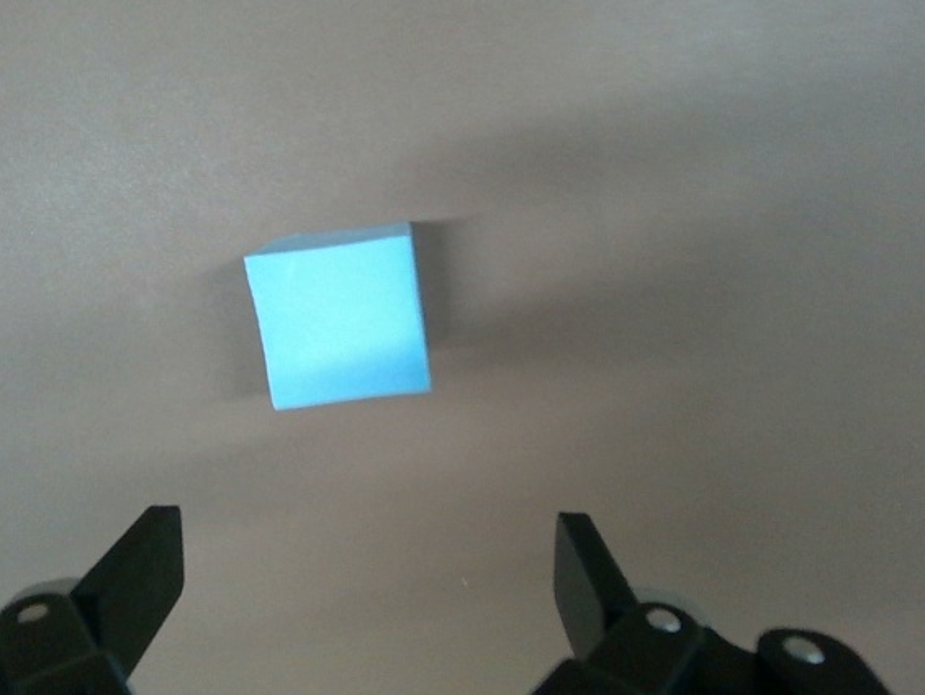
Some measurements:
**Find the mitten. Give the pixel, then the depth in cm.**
not found

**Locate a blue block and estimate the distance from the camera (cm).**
x=338, y=315, 23.7cm

